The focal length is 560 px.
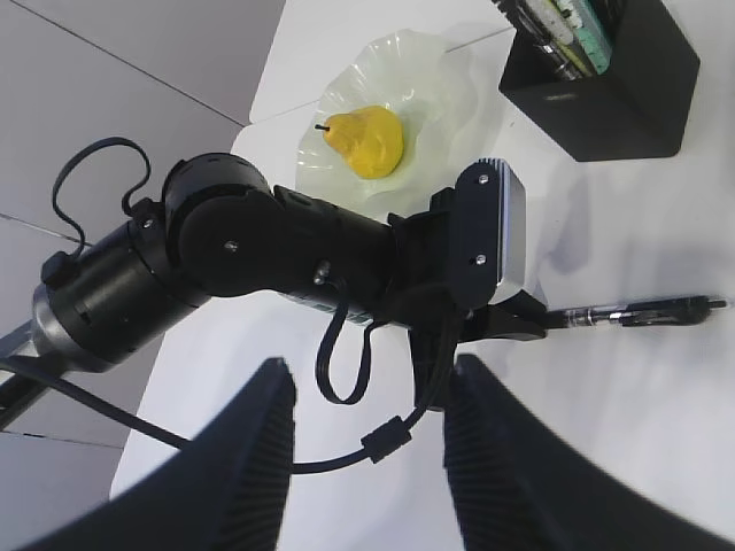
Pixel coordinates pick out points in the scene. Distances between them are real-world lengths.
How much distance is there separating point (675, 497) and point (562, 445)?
0.278 meters

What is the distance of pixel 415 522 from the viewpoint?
0.419 metres

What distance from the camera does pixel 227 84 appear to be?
144.8cm

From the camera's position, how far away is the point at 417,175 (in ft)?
1.738

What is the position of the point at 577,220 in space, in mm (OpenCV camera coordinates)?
(149, -24, 407)

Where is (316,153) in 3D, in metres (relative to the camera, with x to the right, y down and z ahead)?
(-0.061, -0.113, 0.633)

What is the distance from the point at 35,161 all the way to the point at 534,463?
1320 millimetres

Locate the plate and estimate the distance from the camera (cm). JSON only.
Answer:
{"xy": [436, 80], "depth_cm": 55.7}

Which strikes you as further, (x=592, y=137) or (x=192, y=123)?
(x=192, y=123)

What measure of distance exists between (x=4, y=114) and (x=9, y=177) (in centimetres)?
12.6

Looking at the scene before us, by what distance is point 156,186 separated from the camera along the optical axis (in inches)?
52.37

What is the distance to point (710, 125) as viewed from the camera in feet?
1.181

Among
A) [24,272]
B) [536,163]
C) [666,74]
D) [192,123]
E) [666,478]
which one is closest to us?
[666,478]

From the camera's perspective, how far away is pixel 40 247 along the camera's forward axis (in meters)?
1.177

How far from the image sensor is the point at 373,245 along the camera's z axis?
0.323 metres

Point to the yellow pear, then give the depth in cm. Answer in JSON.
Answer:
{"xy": [365, 140], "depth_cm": 55.0}

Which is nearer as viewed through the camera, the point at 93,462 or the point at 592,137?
the point at 592,137

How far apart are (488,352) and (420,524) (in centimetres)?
13.4

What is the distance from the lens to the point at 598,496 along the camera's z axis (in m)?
0.069
